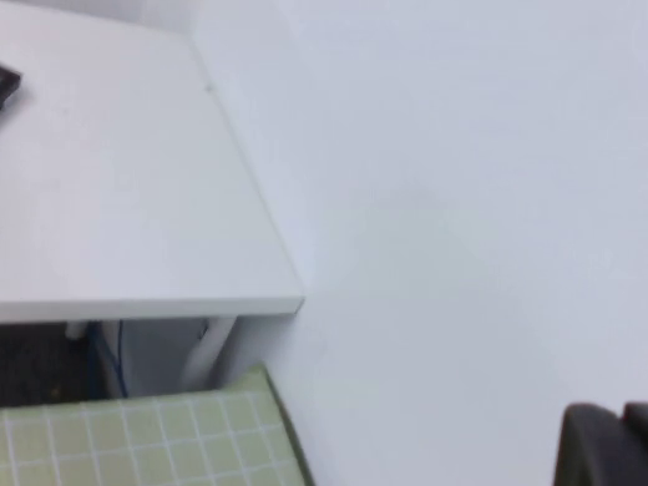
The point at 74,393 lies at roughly 173 cm from the camera.
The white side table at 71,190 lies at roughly 94 cm from the camera.
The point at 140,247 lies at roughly 92 cm from the camera.
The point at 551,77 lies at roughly 61 cm from the camera.
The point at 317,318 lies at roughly 91 cm from the camera.
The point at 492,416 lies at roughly 65 cm from the camera.
